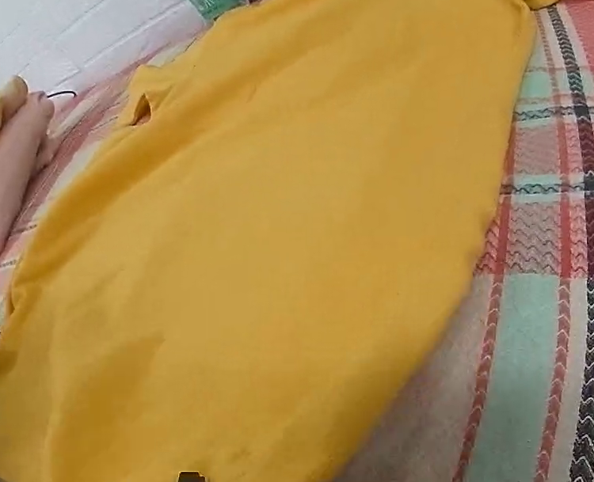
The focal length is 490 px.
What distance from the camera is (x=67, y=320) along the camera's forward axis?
0.765ft

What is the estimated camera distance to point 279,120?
268 mm

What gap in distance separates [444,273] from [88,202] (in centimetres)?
23.6

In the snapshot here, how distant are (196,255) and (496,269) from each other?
12.9cm

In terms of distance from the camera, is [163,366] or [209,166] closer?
[163,366]

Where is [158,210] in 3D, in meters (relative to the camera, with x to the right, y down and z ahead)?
(-0.074, -0.018, 0.261)

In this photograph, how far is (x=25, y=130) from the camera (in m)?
0.532

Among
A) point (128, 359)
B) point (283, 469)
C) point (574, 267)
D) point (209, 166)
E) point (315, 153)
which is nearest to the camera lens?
point (283, 469)

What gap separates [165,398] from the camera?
0.547 ft

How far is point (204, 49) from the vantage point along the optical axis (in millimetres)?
447

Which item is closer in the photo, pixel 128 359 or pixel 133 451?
pixel 133 451

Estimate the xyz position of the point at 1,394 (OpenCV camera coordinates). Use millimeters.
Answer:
(-170, 82, 235)

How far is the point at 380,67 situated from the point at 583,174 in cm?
13.4

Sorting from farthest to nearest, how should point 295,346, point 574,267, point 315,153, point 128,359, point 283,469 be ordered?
point 315,153
point 128,359
point 295,346
point 574,267
point 283,469

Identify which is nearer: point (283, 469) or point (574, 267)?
point (283, 469)

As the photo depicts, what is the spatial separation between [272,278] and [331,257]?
0.080 ft

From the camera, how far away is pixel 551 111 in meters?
0.187

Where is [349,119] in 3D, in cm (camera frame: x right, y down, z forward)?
(2.7, -6.1, 23.8)

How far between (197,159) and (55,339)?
130 millimetres

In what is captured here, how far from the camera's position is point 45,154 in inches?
22.69

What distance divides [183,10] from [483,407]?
2.297 feet

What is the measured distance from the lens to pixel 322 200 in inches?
8.05

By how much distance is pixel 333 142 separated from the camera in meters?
0.229
